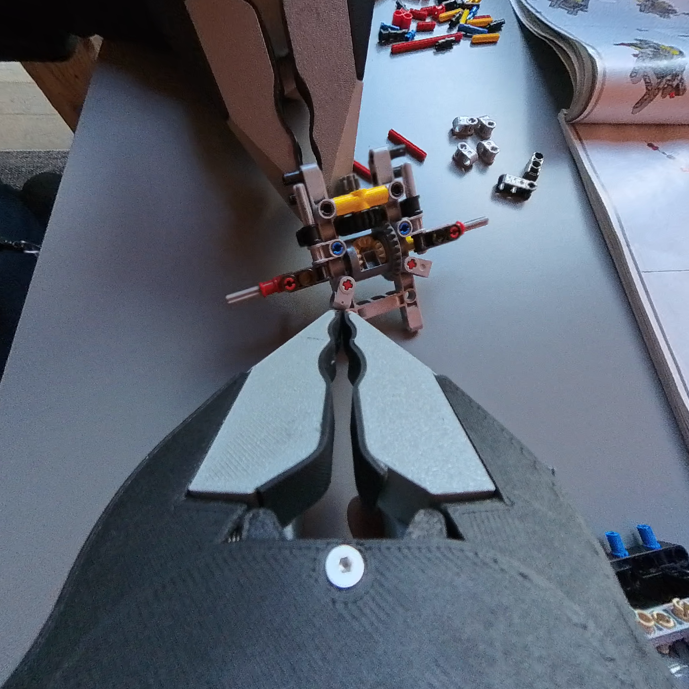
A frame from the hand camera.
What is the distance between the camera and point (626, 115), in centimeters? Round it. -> 22 centimeters.
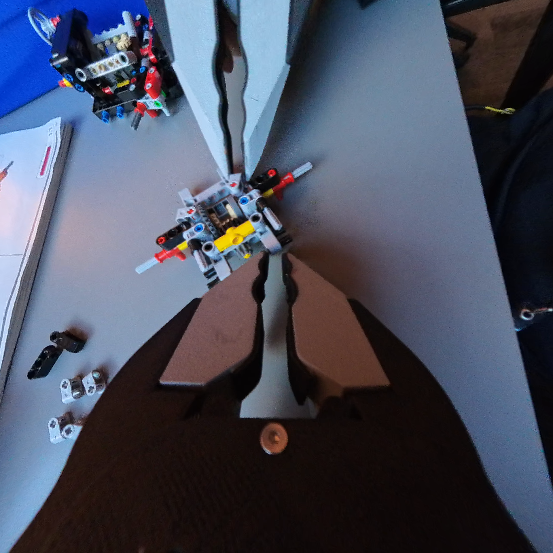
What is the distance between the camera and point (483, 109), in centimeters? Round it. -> 28 centimeters.
